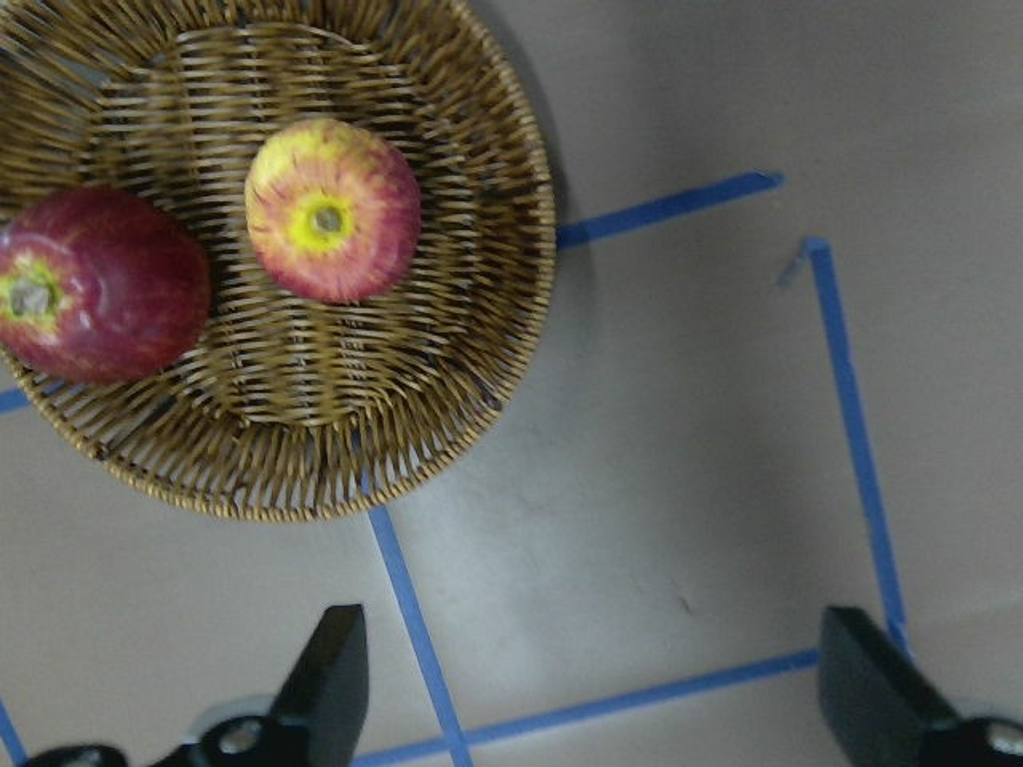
Toward the apple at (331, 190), the basket at (307, 408) must move in the image in this vertical direction: up.
In order to be centred horizontally, the basket at (307, 408) would have to be shifted to the right.
